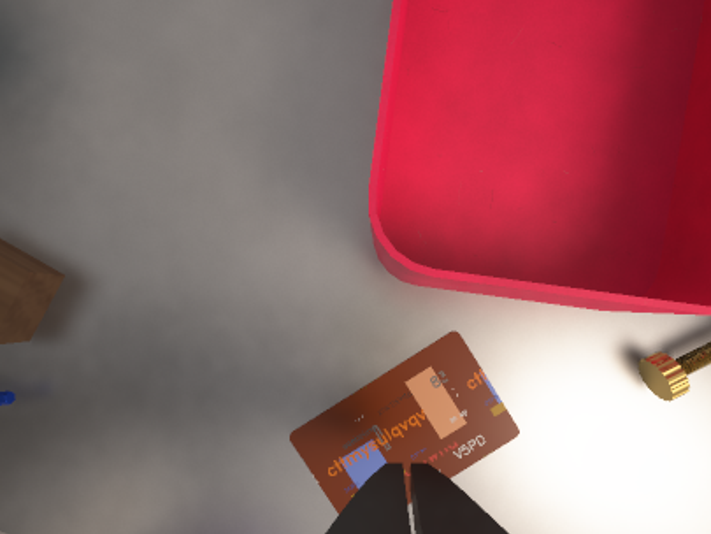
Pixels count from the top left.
Q: does point column 467, row 139 exceed 30 cm in distance from the camera
Reply YES or NO.
A: NO
Q: Camera distance of the card at column 408, row 422? (Unit: centimetres) No need to be exact.
A: 18 cm
Q: How far from the camera would you say the bin at column 611, row 101 is? (Unit: centimetres) No need to be exact.
A: 18 cm
Q: Report the depth value at point column 450, row 187. (Unit: centimetres) No need to be exact.
A: 18 cm
Q: From this vantage point, how far off is point column 255, row 520? (Unit: centimetres) No need to be exact.
A: 18 cm
